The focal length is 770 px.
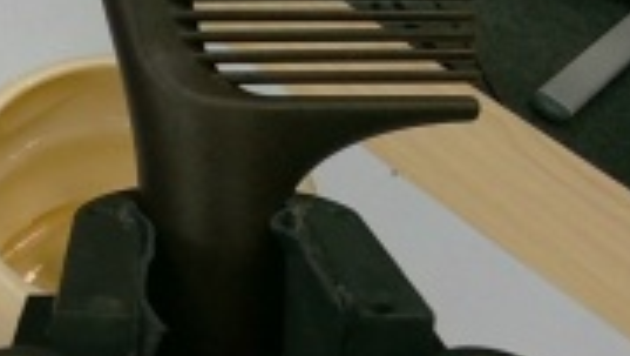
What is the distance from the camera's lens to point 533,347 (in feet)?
0.99

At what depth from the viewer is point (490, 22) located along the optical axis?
1584 mm

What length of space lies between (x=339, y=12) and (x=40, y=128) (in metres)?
0.15

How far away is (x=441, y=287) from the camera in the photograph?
310 millimetres

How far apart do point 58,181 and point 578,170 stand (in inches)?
10.31

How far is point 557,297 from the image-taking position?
320 millimetres

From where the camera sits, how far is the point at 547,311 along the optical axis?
314 millimetres

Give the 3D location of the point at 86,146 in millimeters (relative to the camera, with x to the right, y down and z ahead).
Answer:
(-72, -10, 236)

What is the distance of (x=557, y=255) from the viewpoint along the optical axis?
365 mm

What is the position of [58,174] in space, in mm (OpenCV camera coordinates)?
(-82, -1, 237)

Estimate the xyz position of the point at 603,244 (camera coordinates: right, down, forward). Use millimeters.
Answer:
(125, 30, 375)

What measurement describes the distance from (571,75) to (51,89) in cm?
137.5

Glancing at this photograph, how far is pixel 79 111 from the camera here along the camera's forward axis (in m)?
0.22

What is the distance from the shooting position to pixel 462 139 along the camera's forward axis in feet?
1.30

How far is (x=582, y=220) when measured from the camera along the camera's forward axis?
1.252 feet
